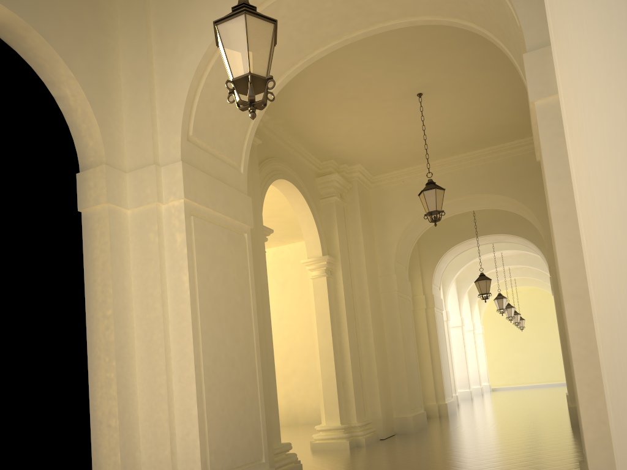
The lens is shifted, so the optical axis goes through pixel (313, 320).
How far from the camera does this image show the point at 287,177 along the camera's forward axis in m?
10.9

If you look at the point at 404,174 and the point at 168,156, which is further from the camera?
the point at 404,174

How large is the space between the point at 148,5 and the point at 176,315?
3.68 metres

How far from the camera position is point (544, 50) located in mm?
4398

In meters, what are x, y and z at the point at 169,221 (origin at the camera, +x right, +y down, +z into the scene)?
(-1.60, -1.10, 5.96)

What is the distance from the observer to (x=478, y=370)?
2935 centimetres

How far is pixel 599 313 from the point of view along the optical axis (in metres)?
1.17

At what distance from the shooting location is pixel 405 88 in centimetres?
974

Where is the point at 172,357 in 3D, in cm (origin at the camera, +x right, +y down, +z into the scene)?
(-153, 40, 581)

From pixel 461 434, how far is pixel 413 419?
4.93ft

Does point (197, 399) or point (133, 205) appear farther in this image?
point (133, 205)

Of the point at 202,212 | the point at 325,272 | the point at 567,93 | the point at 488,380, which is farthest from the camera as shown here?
the point at 488,380

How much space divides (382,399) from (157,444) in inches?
309

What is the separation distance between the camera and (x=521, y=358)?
37111mm

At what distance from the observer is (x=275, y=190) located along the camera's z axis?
47.5ft

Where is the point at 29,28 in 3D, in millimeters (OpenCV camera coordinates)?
(-2769, -2845, 5221)

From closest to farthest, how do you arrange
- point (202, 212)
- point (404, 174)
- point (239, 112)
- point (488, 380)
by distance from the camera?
point (202, 212), point (239, 112), point (404, 174), point (488, 380)

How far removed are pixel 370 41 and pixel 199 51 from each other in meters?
3.44

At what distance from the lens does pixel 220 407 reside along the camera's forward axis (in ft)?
19.7

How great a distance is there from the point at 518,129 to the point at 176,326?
31.4 feet

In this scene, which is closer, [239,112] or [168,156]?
[168,156]

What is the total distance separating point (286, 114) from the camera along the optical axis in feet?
33.7

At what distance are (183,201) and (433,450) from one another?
22.0ft
